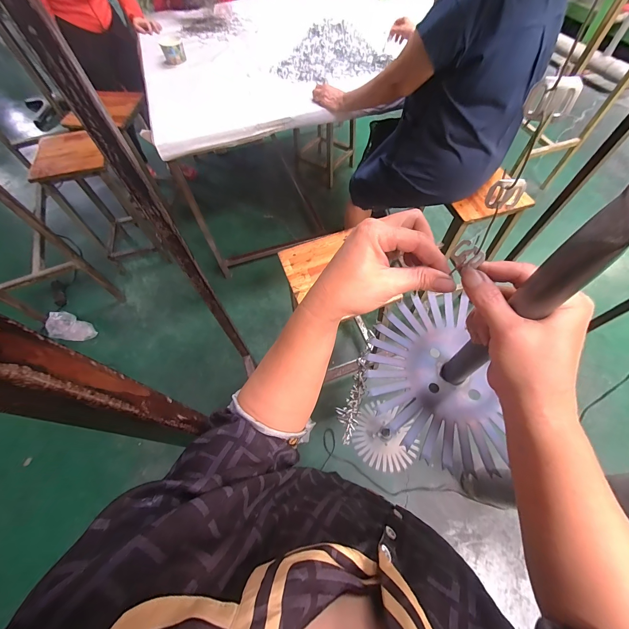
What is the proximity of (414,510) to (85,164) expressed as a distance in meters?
2.107

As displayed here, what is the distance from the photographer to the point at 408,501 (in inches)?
45.42

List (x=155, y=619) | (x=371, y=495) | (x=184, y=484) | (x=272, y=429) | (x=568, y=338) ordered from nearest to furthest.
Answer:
(x=155, y=619) → (x=568, y=338) → (x=184, y=484) → (x=272, y=429) → (x=371, y=495)

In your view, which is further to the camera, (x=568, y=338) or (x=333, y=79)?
(x=333, y=79)

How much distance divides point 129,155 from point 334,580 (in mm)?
538

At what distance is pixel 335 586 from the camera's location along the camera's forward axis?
196 mm

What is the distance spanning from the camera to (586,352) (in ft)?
4.863

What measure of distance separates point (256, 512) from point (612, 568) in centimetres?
25.0

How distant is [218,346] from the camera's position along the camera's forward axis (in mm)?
1501

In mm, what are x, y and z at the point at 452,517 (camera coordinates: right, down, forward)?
(533, 787, 1127)

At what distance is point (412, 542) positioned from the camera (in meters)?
0.294

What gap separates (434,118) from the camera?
2.839 ft

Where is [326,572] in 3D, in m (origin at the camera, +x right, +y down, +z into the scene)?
(0.008, 0.175, 0.198)

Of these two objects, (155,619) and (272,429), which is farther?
(272,429)

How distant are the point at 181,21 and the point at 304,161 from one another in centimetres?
97.4

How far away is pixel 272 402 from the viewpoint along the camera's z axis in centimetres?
30.9

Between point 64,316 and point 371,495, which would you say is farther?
point 64,316

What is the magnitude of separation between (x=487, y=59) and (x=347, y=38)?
0.919 meters

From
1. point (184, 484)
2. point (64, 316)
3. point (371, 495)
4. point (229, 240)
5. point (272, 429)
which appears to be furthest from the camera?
point (229, 240)

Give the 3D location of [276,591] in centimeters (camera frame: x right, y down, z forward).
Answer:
(-2.3, 16.4, 17.2)

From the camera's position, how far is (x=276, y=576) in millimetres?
182

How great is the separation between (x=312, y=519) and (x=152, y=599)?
0.484ft

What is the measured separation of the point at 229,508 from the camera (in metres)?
0.219
